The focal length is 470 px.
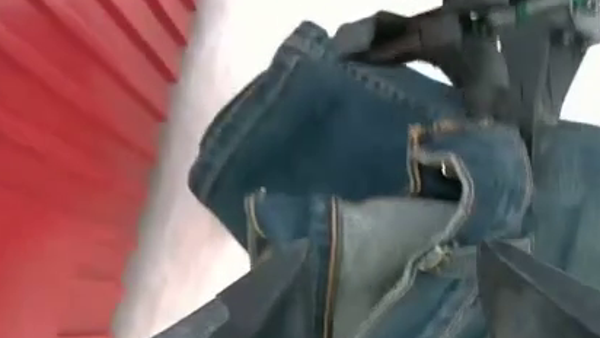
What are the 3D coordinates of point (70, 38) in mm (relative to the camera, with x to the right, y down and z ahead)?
(-114, -65, 250)

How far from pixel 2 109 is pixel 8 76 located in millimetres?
14

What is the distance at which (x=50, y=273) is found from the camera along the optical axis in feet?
0.834

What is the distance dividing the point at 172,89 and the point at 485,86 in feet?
0.884

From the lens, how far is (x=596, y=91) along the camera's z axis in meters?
0.343

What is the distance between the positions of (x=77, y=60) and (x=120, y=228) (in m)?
0.114

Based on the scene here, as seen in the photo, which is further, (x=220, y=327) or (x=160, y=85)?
(x=160, y=85)

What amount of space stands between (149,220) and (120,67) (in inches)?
4.77

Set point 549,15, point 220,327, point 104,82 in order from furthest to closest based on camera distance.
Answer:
point 104,82 → point 549,15 → point 220,327

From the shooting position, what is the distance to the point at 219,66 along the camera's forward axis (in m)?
0.404

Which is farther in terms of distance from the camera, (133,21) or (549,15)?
(133,21)

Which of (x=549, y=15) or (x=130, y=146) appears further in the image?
(x=130, y=146)

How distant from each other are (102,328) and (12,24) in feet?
0.637

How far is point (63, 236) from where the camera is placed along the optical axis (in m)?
0.262

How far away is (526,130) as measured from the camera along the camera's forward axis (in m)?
0.202

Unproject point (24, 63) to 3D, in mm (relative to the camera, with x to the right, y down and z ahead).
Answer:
(-119, -46, 220)

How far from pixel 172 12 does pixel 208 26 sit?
6.6 cm

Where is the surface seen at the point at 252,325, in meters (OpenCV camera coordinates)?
(-0.006, 0.022, 0.066)

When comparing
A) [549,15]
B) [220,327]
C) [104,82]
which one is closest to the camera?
[220,327]

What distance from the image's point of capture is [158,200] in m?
0.373

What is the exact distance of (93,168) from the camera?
0.283 metres

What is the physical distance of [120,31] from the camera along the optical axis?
29.3 cm

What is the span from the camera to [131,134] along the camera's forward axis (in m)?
0.323
